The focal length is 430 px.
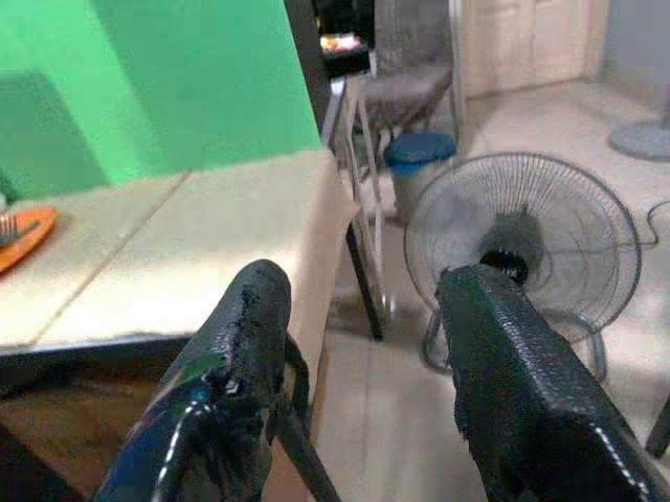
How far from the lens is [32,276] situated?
18.16 inches

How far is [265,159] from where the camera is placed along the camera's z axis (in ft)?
1.869

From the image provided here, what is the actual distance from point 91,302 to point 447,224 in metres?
0.685

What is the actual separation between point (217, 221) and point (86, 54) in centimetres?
29.7

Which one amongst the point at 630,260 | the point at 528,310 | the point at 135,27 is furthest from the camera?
the point at 630,260

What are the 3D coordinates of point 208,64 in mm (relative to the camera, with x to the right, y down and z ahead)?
(-155, -224, 517)

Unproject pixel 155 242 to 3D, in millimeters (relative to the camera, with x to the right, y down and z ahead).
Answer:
(-196, -6, 460)

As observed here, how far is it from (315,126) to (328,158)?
1.93 inches

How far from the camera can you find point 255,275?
0.092 meters

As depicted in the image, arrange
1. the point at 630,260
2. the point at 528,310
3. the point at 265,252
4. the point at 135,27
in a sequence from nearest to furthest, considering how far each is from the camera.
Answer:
the point at 528,310 < the point at 265,252 < the point at 135,27 < the point at 630,260

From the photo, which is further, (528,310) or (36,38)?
(36,38)

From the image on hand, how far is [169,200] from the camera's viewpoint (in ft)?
1.783

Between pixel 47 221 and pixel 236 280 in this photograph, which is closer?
pixel 236 280

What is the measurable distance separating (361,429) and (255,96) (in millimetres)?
740

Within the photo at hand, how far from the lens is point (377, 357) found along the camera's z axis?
110.4 cm

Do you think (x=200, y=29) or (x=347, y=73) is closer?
(x=200, y=29)

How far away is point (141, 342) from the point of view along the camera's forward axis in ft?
1.069

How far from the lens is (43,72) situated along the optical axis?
0.561m

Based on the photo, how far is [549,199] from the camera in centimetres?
78.4

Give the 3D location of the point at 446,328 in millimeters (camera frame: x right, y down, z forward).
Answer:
(25, 19, 96)

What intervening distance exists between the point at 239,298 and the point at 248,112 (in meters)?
0.507

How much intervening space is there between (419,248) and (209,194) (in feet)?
1.656

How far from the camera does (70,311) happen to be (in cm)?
38.6
